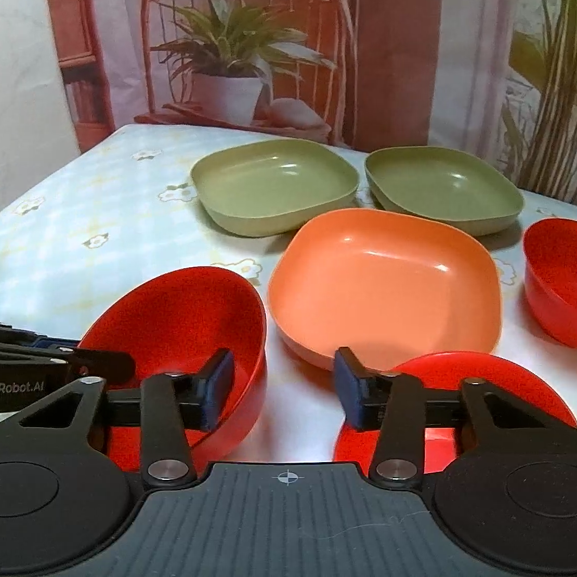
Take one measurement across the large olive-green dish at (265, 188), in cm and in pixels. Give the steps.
Real span: about 14.7 cm
Edge pixels: (201, 202), (354, 168)
Span in pixels = sqrt((354 - 201)^2 + (202 - 168)^2) = 157 px
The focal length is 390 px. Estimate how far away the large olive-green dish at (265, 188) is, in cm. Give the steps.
Distance = focal length * real span / span in pixels = 390 * 14.7 / 157 = 36.5 cm
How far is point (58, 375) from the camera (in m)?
0.136
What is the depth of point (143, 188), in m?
0.409
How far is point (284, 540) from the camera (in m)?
0.042
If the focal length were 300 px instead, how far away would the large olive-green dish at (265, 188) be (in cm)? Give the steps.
Distance = focal length * real span / span in pixels = 300 * 14.7 / 157 = 28.1 cm
